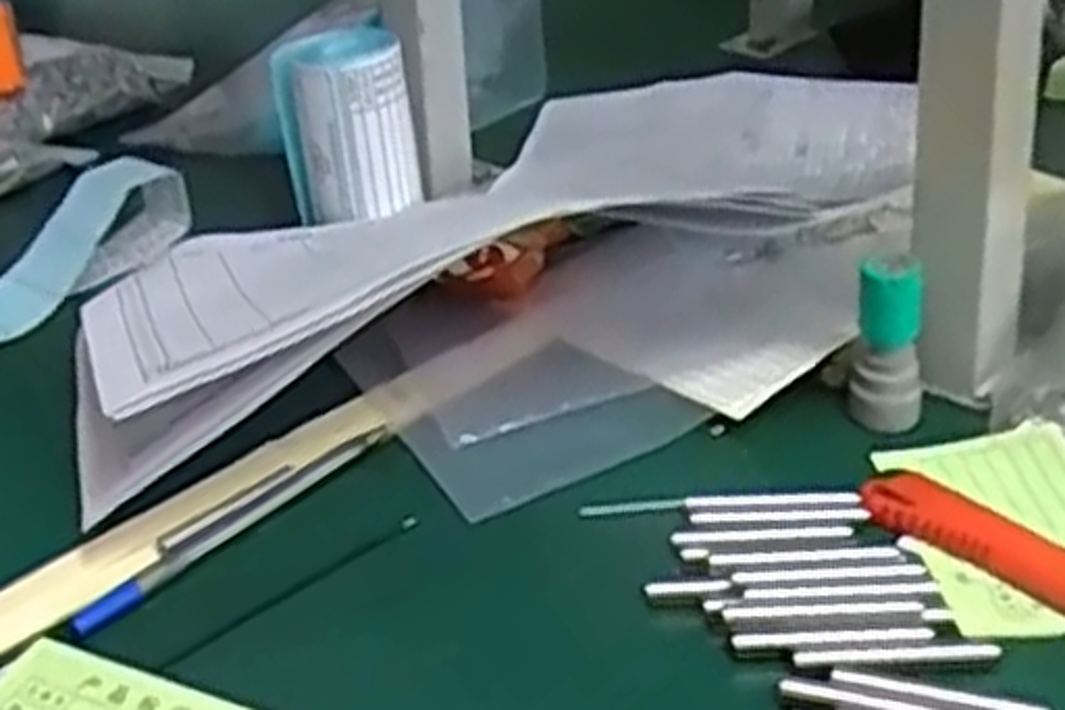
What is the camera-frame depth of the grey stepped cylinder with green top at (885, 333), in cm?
50.6
